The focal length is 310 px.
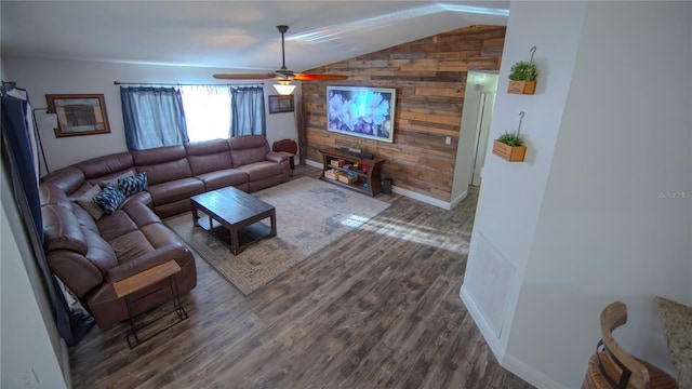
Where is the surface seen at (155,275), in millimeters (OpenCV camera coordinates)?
(-1610, 679, 2576)

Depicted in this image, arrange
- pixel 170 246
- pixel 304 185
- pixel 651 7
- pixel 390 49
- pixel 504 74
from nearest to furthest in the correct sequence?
1. pixel 651 7
2. pixel 504 74
3. pixel 170 246
4. pixel 390 49
5. pixel 304 185

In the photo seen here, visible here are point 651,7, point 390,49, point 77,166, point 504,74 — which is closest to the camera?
point 651,7

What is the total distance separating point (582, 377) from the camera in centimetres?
216

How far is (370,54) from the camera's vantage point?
5496 mm

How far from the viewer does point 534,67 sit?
2010 mm

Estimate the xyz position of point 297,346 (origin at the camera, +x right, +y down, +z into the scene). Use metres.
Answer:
(-0.41, 1.29, 2.59)

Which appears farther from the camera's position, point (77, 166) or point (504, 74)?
point (77, 166)

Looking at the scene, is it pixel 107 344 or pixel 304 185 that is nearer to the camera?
pixel 107 344

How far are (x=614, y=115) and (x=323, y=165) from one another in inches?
204

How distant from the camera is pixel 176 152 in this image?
17.5 feet

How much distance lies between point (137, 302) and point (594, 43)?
3.86 metres

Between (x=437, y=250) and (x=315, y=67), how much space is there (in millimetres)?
4468

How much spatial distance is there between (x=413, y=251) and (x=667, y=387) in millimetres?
2509

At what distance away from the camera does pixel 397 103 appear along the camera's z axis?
5.38 metres

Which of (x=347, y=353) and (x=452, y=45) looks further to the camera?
(x=452, y=45)

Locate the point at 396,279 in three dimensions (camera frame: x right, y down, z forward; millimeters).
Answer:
(567, 956, 3441)

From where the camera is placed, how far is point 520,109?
2213 millimetres

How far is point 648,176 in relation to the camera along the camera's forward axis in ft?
5.65

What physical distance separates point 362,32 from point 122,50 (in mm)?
3060

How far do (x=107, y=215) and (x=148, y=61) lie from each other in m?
2.40

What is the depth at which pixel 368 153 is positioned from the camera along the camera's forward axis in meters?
5.85

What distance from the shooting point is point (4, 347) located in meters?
1.79
